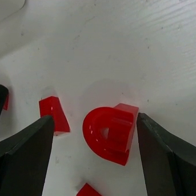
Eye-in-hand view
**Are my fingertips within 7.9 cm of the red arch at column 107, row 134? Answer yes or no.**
Yes

